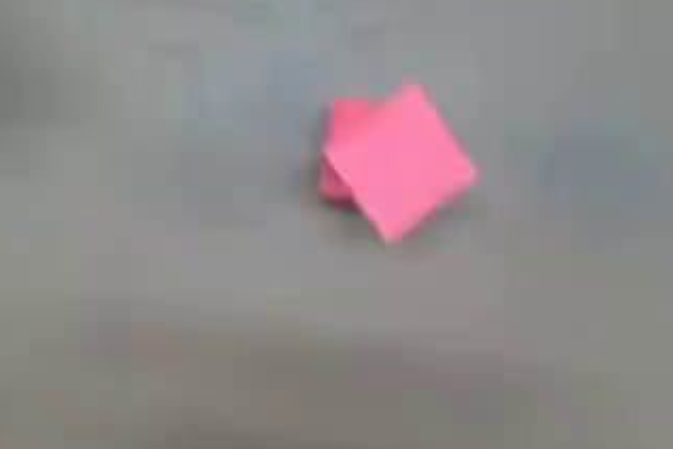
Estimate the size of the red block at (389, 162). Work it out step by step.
True size ≈ 6.2 cm
Edges: (350, 192), (444, 123)
Apparent size = √((444 - 350)² + (192 - 123)²) = 117 px
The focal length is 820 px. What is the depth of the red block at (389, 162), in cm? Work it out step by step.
Distance = focal length × true size / apparent size = 820 × 6.2 / 117 = 43.5 cm
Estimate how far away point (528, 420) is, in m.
0.586
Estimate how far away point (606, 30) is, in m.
0.539
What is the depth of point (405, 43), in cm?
54.3
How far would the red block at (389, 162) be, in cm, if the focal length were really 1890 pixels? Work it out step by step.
Distance = focal length × true size / apparent size = 1890 × 6.2 / 117 = 100.2 cm
